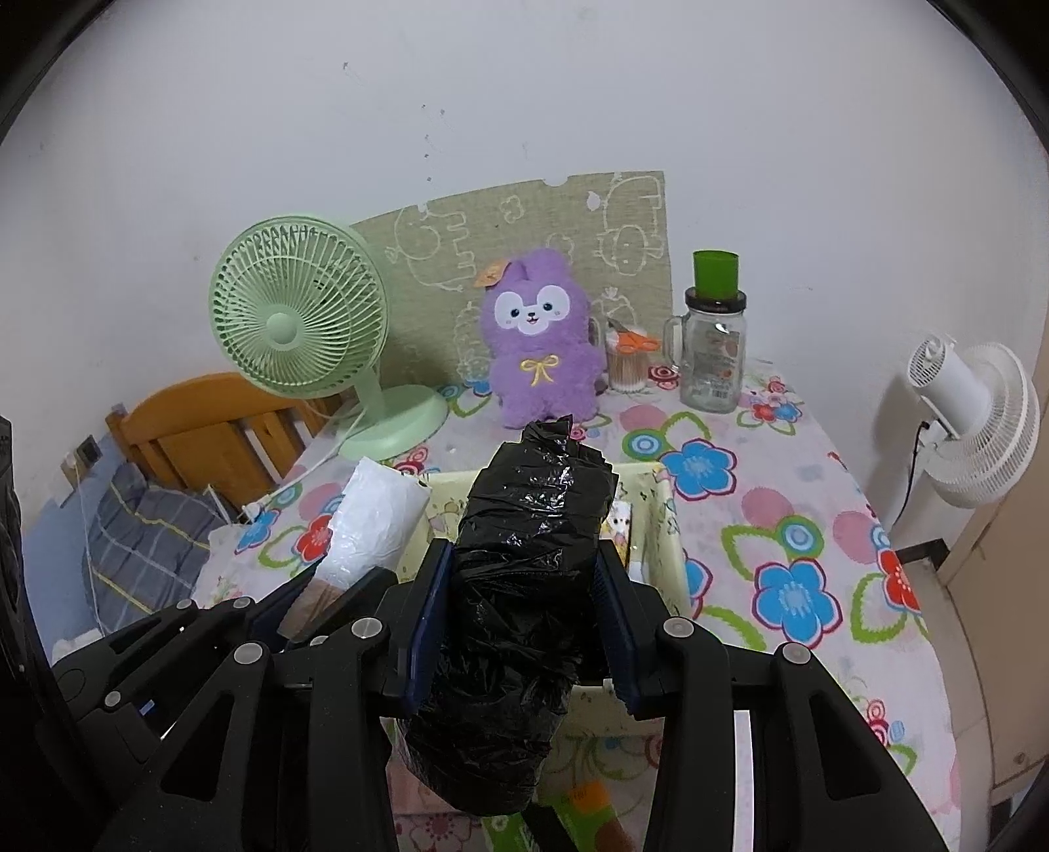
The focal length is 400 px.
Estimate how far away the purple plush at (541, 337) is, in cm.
48.9
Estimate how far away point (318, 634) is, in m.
0.10
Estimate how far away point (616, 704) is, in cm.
15.1
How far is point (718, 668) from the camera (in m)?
0.06
